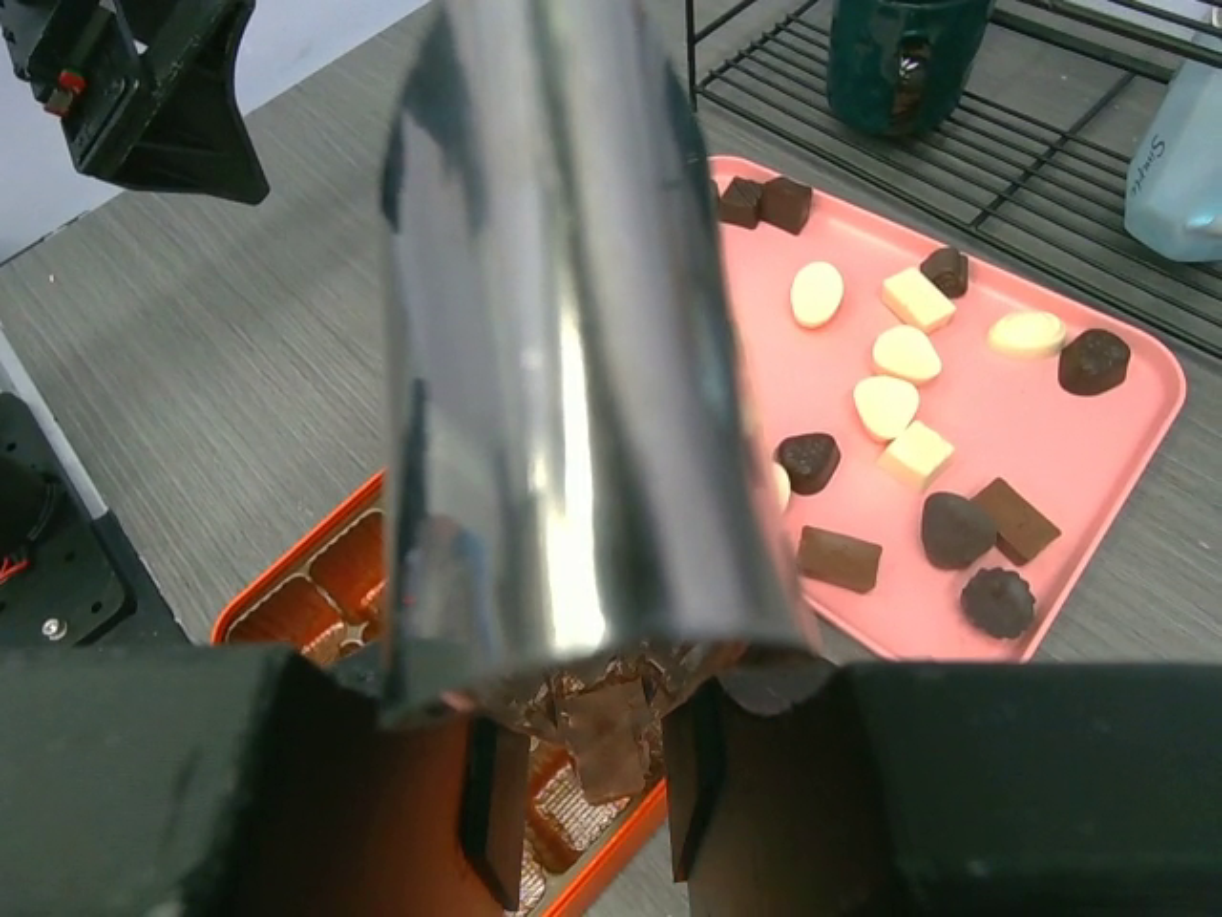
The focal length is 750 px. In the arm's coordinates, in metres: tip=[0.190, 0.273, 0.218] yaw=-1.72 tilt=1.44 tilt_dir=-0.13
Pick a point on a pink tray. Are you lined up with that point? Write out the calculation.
Pink tray: pixel (1072, 453)
Spot straight below the gripper: (678, 748)
Error right in the image ≈ 0.194 m
Error up in the image ≈ 0.127 m
Image right, in the arm's axes = (cos(yaw), sin(yaw)) = (cos(-1.72), sin(-1.72)) = (-0.149, -0.989)
Image up, in the arm's axes = (-sin(yaw), cos(yaw)) = (0.989, -0.149)
Move = error right * image right + error up * image up = 0.194 * (-0.149, -0.989) + 0.127 * (0.989, -0.149) = (0.097, -0.211) m
Target = tip + move = (0.190, 0.273) + (0.097, -0.211) = (0.287, 0.062) m
Distance to move = sqrt(0.097^2 + (-0.211)^2) = 0.232 m
Lined up (within 0.02 m)? 0.232 >= 0.02, so no
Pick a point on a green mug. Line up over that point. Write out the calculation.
Green mug: pixel (902, 58)
Spot straight below the gripper: (678, 748)
Error right in the image ≈ 0.140 m
Error up in the image ≈ 0.326 m
Image right, in the arm's axes = (cos(yaw), sin(yaw)) = (cos(-1.72), sin(-1.72)) = (-0.149, -0.989)
Image up, in the arm's axes = (-sin(yaw), cos(yaw)) = (0.989, -0.149)
Move = error right * image right + error up * image up = 0.140 * (-0.149, -0.989) + 0.326 * (0.989, -0.149) = (0.302, -0.187) m
Target = tip + move = (0.190, 0.273) + (0.302, -0.187) = (0.492, 0.086) m
Distance to move = sqrt(0.302^2 + (-0.187)^2) = 0.355 m
Already lined up (within 0.02 m)? 0.355 >= 0.02, so no
